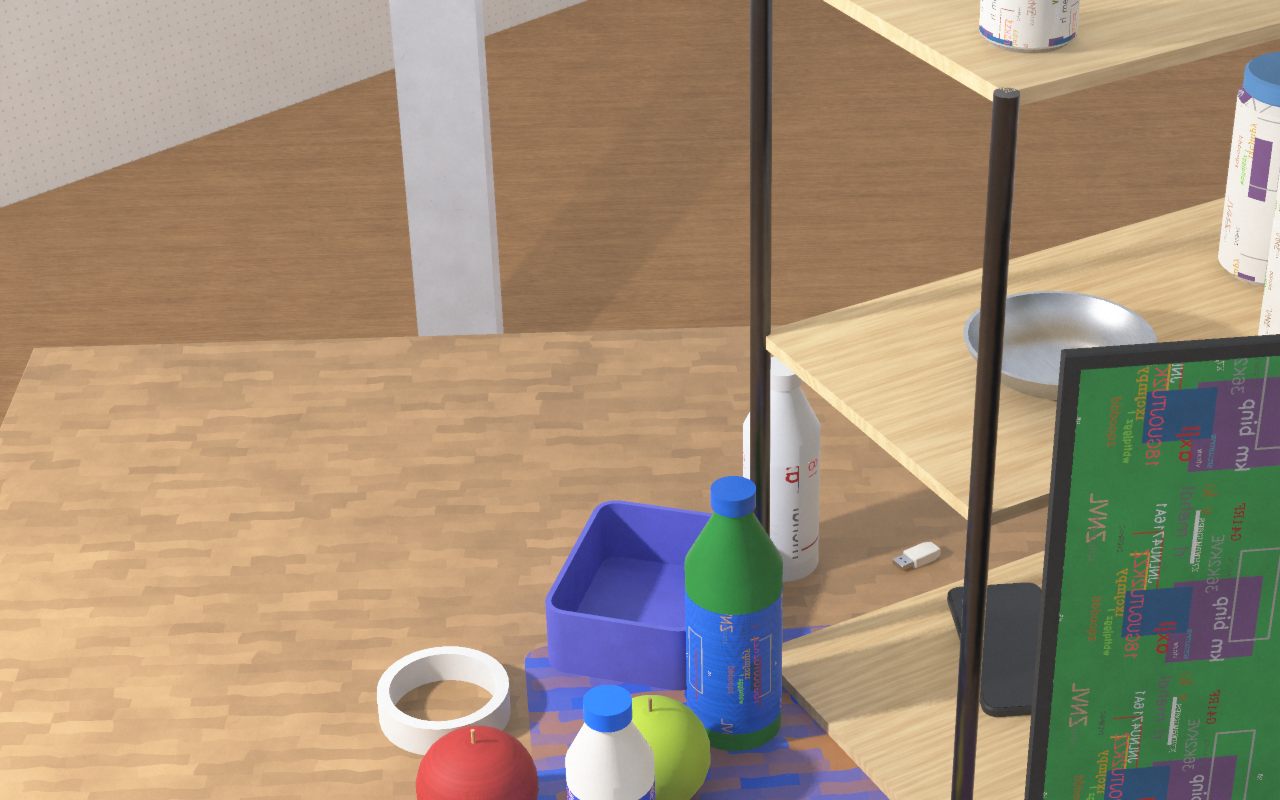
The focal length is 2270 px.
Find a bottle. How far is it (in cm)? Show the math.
Pixel: (609, 751)
Endpoints: (573, 742), (647, 742)
Apparent span = 647 − 573 = 74 px
Physical span ≈ 4.5 cm
Depth = focal length × physical span / apparent span = 2270 × 4.5 / 74 = 138.0 cm
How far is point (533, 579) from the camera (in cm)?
175.0
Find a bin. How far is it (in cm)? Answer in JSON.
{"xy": [629, 585], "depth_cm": 173.5}
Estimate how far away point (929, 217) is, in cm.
361.3
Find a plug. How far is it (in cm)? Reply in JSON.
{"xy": [917, 556], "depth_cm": 174.8}
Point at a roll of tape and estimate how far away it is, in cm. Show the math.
Pixel: (434, 671)
Endpoints: (379, 715), (507, 676)
Apparent span = √((507 − 379)² + (715 − 676)²) = 134 px
Physical span ≈ 9.5 cm
Depth = focal length × physical span / apparent span = 2270 × 9.5 / 134 = 160.9 cm
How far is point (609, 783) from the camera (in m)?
1.38
